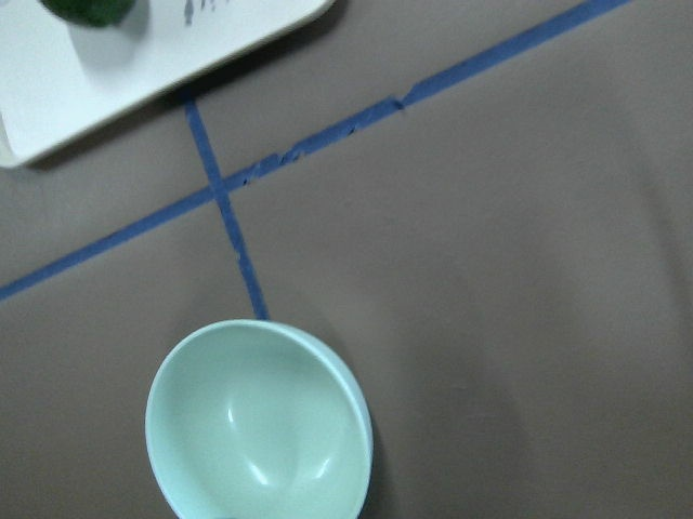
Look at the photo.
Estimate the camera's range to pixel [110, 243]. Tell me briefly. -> Maybe 357 mm.
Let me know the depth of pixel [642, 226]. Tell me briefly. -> 251 mm, roughly.
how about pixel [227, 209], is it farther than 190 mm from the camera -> yes
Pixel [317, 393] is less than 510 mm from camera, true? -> yes
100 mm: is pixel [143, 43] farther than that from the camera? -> yes
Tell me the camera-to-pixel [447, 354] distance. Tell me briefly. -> 288 mm from the camera.
